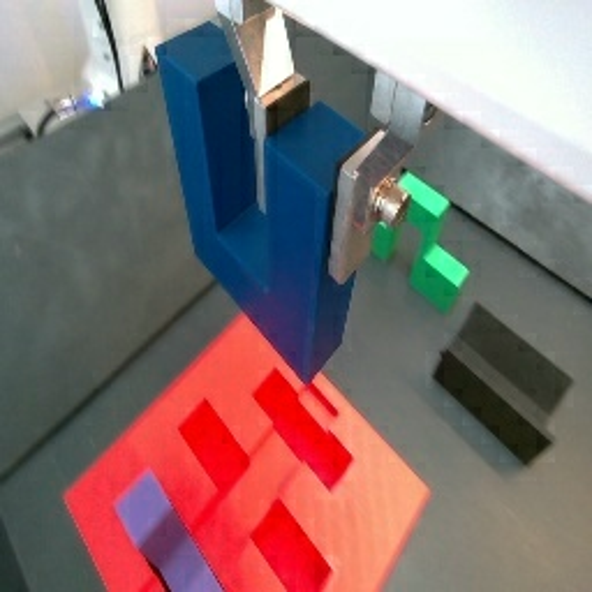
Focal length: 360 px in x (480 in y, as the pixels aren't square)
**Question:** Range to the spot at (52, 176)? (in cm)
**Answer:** Along the camera's viewing axis, the spot at (52, 176) is 38.3 cm out.

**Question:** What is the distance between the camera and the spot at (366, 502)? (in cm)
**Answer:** The spot at (366, 502) is at a depth of 31.7 cm.

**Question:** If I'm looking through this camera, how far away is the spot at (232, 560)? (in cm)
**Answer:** In this image, the depth of the spot at (232, 560) is roughly 29.9 cm.

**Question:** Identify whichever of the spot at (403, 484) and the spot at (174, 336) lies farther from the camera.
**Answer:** Of the spot at (403, 484) and the spot at (174, 336), the one farther from the camera is the spot at (174, 336).

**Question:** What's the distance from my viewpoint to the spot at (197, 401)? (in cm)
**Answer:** The camera is separated from the spot at (197, 401) by 35.9 cm.

